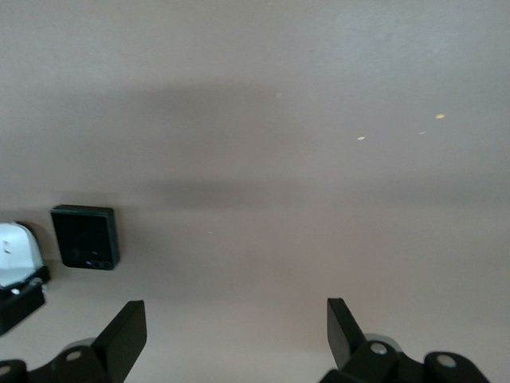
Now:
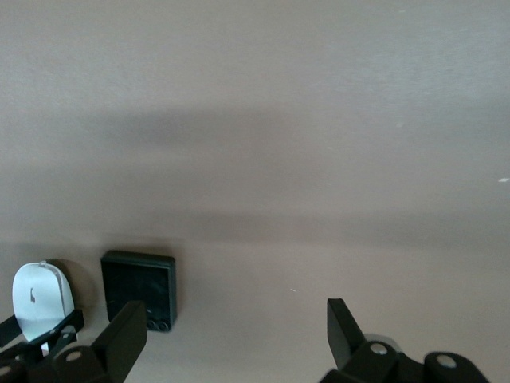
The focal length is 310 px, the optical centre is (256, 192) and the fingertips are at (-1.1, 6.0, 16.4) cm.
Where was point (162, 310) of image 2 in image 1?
[105, 252]
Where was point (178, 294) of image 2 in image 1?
[119, 239]
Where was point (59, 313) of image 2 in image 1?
[28, 263]
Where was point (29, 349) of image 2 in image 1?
[3, 291]
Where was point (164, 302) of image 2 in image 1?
[106, 245]
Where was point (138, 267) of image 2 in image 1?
[81, 217]
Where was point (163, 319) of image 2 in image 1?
[107, 259]
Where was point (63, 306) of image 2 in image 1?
[32, 257]
